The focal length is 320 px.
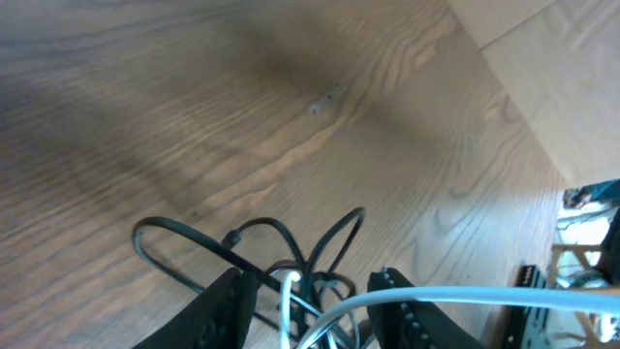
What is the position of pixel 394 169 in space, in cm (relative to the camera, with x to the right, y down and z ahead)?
(11.6, -0.8, 44.5)

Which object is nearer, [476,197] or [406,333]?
[406,333]

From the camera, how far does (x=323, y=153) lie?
15.07 inches

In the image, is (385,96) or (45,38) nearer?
(45,38)

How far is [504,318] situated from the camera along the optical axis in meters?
0.477

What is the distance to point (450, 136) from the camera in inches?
21.62

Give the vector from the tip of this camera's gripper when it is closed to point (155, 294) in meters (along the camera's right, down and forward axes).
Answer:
(-0.123, 0.061, 0.153)

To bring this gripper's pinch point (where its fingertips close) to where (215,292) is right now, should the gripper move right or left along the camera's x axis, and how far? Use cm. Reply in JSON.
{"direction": "left", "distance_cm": 2.2}

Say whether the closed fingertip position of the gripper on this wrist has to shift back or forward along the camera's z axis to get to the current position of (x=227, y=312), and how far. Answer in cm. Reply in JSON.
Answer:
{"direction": "back", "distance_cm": 1.7}

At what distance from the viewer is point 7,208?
0.709ft

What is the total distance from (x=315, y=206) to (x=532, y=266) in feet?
1.459

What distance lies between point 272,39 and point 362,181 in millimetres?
213

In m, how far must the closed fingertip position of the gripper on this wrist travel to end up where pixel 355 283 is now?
0.276

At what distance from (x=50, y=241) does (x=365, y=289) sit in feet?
0.963

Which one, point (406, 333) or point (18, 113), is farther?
point (18, 113)

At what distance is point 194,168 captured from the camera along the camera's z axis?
0.294m

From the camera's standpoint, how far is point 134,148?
27.1cm

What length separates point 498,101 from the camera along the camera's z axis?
0.699 meters

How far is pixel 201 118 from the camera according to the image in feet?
1.027

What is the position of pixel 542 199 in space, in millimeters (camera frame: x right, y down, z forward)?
(500, 52, 675)

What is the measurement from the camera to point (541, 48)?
0.655 metres

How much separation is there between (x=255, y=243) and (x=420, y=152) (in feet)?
1.006

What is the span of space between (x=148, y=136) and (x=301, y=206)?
0.540 feet

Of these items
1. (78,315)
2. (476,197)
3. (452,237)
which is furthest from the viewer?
(476,197)

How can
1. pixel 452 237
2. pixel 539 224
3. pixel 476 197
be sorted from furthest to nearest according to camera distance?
pixel 539 224 → pixel 476 197 → pixel 452 237

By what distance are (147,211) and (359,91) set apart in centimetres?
32.0

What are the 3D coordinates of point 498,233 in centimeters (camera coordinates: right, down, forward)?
(32.1, 10.0, 53.9)
